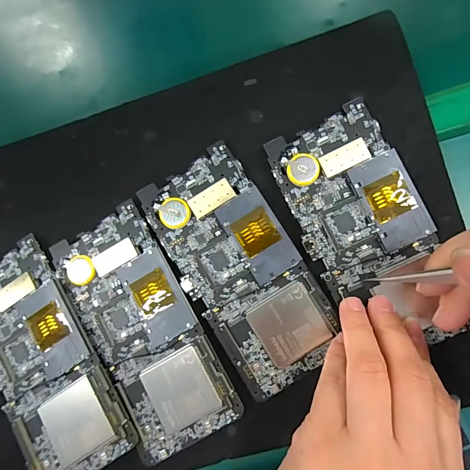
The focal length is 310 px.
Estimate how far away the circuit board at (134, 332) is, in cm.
20.0
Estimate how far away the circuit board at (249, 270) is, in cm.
20.0
